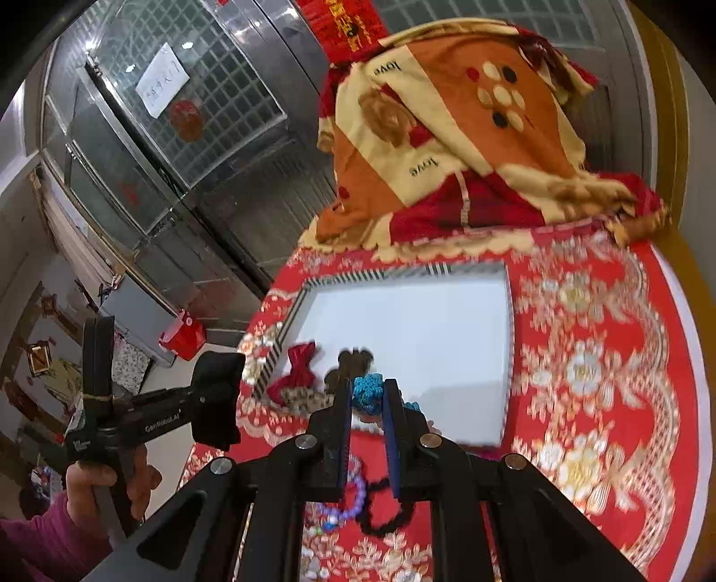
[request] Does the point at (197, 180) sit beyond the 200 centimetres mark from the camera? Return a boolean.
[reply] False
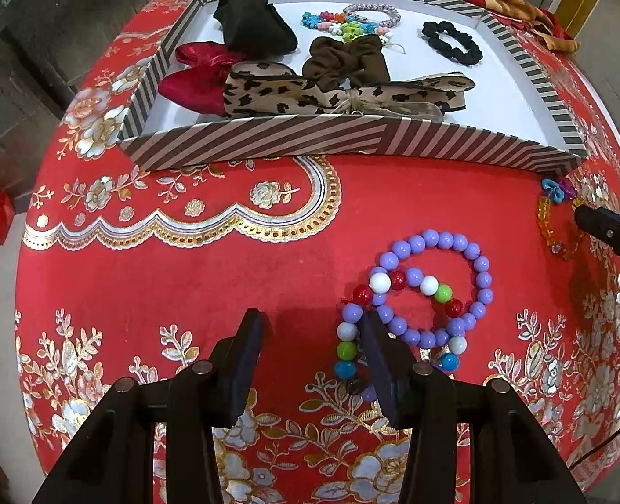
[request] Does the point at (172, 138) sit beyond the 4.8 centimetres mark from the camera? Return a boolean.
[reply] True
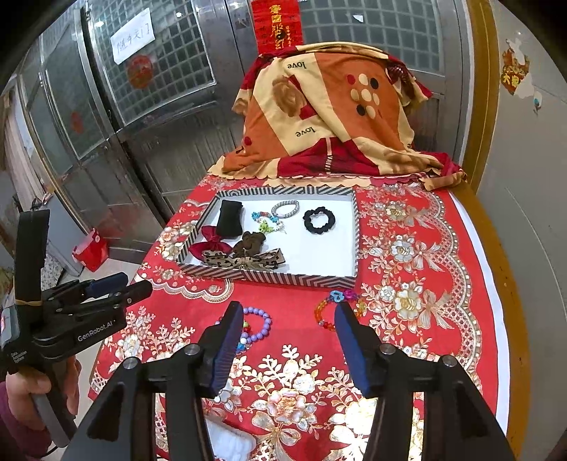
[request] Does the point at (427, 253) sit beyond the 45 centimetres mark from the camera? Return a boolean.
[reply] False
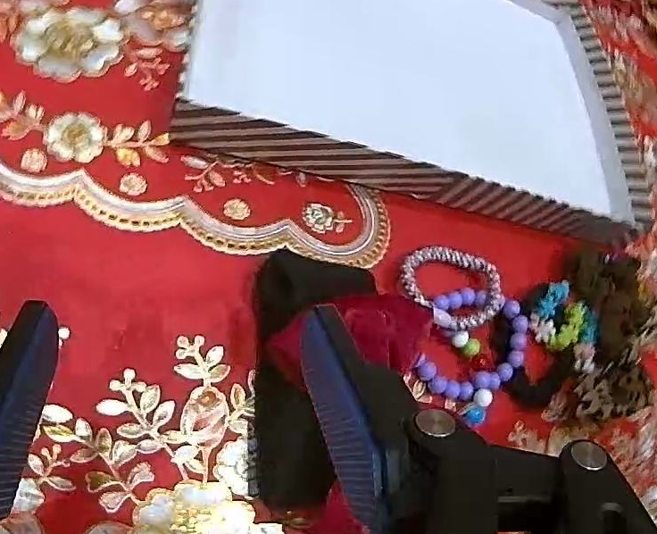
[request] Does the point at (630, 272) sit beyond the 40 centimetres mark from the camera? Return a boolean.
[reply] False
